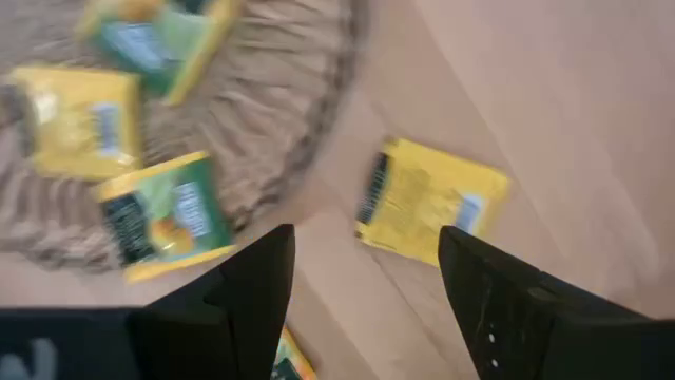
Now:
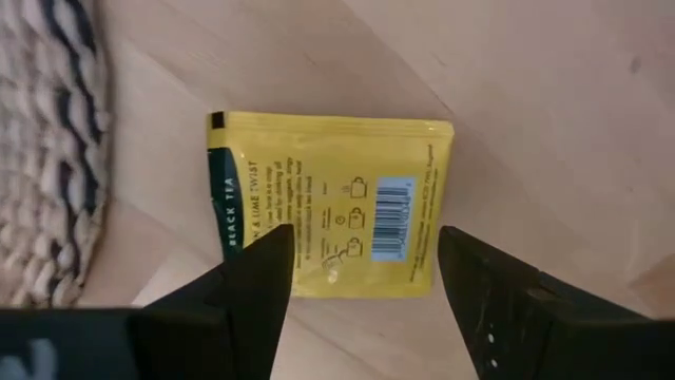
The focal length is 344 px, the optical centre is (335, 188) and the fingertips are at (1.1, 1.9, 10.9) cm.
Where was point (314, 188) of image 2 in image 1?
[428, 189]
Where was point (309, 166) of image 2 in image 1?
[430, 176]
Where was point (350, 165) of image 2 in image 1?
[451, 182]
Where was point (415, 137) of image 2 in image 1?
[488, 177]
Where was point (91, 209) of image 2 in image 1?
[302, 167]
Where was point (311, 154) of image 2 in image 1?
[433, 171]
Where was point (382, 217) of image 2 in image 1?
[459, 216]
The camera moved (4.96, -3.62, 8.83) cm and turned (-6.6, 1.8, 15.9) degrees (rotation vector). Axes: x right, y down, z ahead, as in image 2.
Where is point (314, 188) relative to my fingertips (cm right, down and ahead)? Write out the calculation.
In image 1: (428, 189)
Lens distortion: small
Corrected for the turn = (428, 189) rotated by (6.6, -1.8, -15.9) degrees = (409, 126)
Shift in x = 409 - 314 = 95 px
Pixels from centre = 409 - 335 = 74 px
Depth = (focal length * move right - pixels from centre * move ahead) / shift = (344 * 4.96 - 74 * 8.83) / 95 = (1706.24 - 653.42) / 95 = 1052.82 / 95 = 11.1 cm
Right of the camera = (x - centre x) * depth / focal length = (314 - 335) * 11.1 / 344 = -0.7 cm
Down from the camera = (y - centre y) * depth / focal length = (188 - 188) * 11.1 / 344 = 0.0 cm
Offset = (right, down, depth) - fingertips = (-0.7, 0.0, 11.1) - (1.1, 1.9, 10.9) = (-1.8, -1.9, 0.2) cm
Would the fingertips close on that exact spot? maybe
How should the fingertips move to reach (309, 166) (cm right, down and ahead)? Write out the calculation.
In image 1: (430, 176)
Lens distortion: small
Corrected for the turn = (430, 176) rotated by (6.6, -1.8, -15.9) degrees = (407, 112)
Shift in x = 407 - 309 = 98 px
Pixels from centre = 407 - 335 = 72 px
Depth = (focal length * move right - pixels from centre * move ahead) / shift = (344 * 4.96 - 72 * 8.83) / 98 = (1706.24 - 635.76) / 98 = 1070.48 / 98 = 10.9 cm
Right of the camera = (x - centre x) * depth / focal length = (309 - 335) * 10.9 / 344 = -0.8 cm
Down from the camera = (y - centre y) * depth / focal length = (166 - 188) * 10.9 / 344 = -0.7 cm
Offset = (right, down, depth) - fingertips = (-0.8, -0.7, 10.9) - (1.1, 1.9, 10.9) = (-1.9, -2.6, 0.0) cm
Would the fingertips close on that exact spot? no
